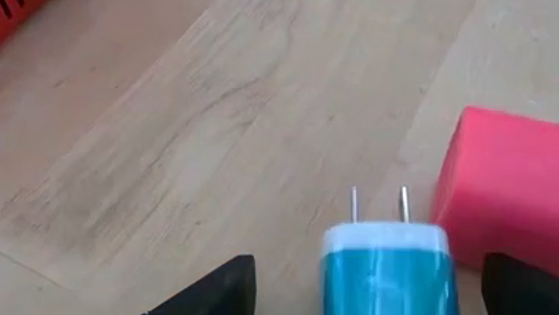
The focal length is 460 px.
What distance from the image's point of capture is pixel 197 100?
6.41 inches

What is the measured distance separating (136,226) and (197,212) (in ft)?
0.058

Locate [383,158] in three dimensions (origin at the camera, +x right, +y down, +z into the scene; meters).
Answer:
(0.033, 0.000, 0.142)

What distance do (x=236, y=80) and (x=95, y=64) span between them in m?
0.053

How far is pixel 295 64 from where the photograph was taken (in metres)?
0.170

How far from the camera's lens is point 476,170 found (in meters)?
0.101

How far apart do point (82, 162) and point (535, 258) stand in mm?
133

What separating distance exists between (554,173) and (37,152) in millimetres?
149

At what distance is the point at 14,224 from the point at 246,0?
0.385 ft

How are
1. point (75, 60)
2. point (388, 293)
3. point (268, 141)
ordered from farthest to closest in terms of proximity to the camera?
point (75, 60) > point (268, 141) > point (388, 293)

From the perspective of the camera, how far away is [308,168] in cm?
14.2

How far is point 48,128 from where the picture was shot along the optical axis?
0.160 metres

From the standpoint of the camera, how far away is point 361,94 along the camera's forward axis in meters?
0.159

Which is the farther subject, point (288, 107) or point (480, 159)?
point (288, 107)

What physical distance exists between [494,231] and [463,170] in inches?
0.64

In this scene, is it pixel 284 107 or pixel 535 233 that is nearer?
pixel 535 233

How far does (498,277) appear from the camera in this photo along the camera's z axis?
92 mm

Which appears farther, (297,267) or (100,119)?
(100,119)

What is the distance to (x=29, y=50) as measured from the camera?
184mm

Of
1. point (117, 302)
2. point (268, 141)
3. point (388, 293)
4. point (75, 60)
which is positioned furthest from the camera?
point (75, 60)

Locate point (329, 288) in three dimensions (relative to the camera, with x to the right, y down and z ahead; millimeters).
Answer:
(11, 27, 93)

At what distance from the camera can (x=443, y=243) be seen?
0.315 feet

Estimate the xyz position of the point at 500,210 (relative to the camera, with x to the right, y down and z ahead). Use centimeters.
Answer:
(4.9, 1.2, 9.7)
